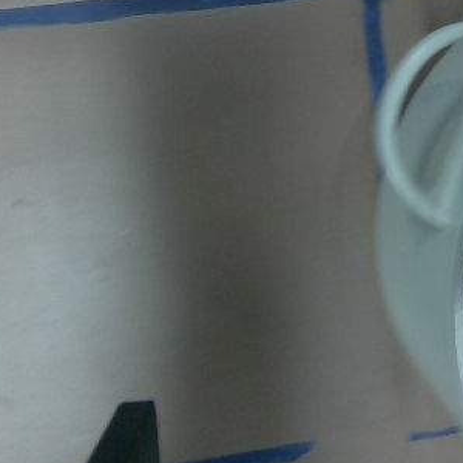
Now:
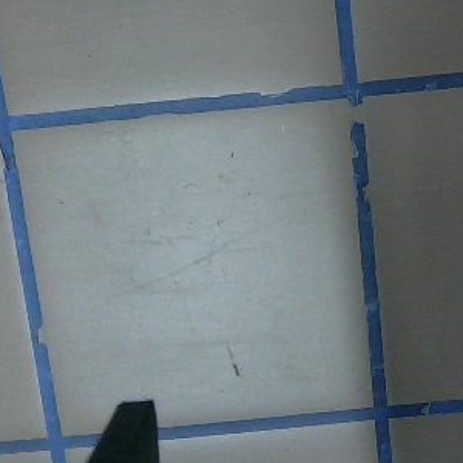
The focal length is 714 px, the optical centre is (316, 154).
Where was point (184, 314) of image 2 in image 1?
out of view
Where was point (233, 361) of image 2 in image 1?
out of view
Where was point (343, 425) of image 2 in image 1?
out of view
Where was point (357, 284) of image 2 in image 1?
out of view
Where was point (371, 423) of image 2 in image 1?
out of view
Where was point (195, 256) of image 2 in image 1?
out of view
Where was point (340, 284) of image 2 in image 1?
out of view
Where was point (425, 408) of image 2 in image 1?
out of view
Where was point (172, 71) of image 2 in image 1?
out of view
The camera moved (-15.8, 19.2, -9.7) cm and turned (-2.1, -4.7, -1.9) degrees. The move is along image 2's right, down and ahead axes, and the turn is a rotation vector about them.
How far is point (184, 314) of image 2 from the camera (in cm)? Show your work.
Same point in image 1: out of view, so can't triangulate
Estimated depth ≈ 51.8 cm
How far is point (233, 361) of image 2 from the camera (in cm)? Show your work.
Same point in image 1: out of view, so can't triangulate
Estimated depth ≈ 52.5 cm
